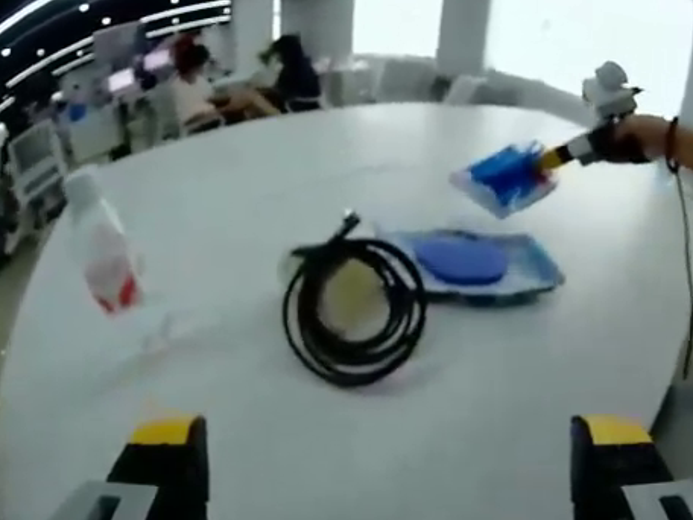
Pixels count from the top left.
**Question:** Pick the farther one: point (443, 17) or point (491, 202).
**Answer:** point (443, 17)

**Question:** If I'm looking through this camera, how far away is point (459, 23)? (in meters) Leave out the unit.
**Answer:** 2.28

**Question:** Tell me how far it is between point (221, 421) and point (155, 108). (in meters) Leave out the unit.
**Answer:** 2.93

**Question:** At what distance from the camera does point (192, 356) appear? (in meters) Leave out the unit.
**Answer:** 0.26

